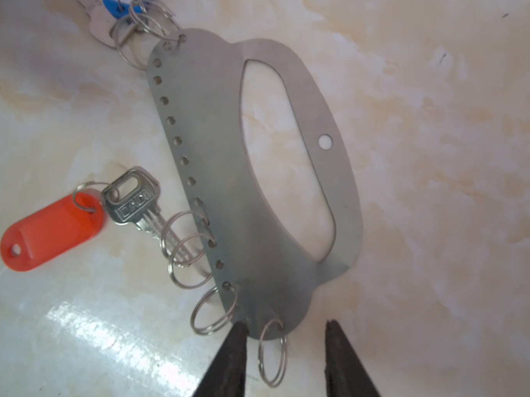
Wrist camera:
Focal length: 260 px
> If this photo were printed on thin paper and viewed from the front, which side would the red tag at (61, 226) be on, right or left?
left
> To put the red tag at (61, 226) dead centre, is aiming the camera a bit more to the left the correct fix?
yes
